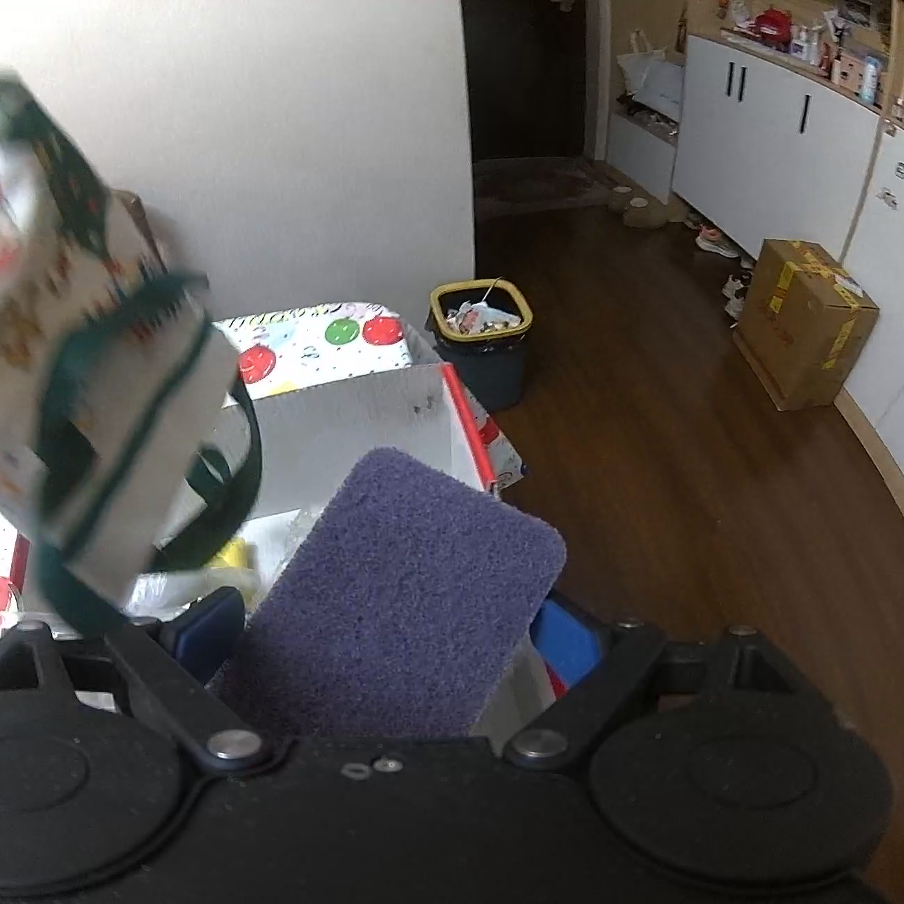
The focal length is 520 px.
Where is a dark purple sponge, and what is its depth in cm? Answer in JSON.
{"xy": [391, 626], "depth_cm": 12.0}
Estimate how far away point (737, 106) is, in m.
1.225
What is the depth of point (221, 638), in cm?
11.6
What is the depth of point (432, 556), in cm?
12.6
